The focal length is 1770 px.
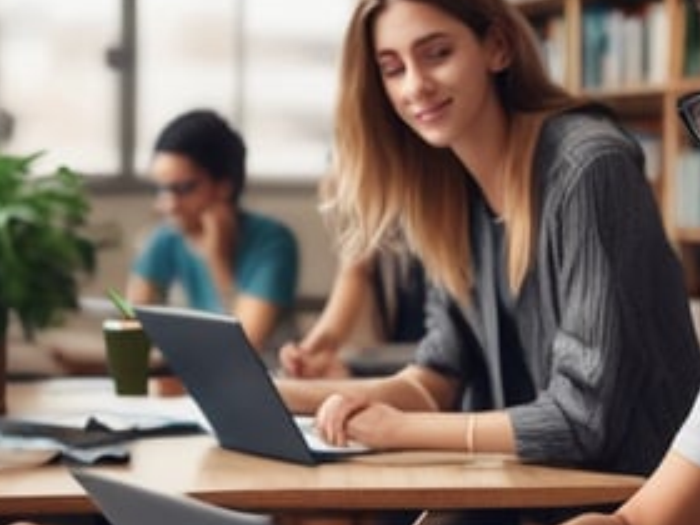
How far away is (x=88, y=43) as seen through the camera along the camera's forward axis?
6.47m

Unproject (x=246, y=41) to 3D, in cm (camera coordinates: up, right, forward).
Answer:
(82, -39, 658)

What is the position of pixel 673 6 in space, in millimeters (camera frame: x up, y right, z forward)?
(751, 948, 5183)

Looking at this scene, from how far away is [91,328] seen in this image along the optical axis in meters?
6.17

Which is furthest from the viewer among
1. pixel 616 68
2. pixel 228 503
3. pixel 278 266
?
pixel 616 68

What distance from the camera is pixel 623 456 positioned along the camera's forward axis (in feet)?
7.79

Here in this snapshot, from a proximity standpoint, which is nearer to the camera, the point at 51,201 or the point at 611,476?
the point at 611,476

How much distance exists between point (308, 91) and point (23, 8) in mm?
1087

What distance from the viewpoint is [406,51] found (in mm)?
2635

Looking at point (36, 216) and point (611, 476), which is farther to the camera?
point (36, 216)

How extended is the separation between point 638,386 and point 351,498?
0.44 meters

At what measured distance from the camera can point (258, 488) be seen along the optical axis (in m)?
2.18

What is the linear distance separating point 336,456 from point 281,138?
4.24 m

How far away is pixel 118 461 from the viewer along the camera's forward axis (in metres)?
2.40

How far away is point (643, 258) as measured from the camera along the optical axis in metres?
2.40

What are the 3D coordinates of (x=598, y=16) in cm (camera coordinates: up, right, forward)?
(81, 82, 585)

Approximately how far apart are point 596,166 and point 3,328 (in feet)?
3.52

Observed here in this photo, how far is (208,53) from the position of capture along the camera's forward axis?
6.55 metres

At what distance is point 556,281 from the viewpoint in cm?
248

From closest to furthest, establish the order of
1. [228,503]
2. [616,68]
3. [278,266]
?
[228,503] → [278,266] → [616,68]

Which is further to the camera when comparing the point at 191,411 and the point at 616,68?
the point at 616,68

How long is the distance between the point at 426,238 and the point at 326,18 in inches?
157

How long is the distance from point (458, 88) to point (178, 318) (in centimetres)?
55
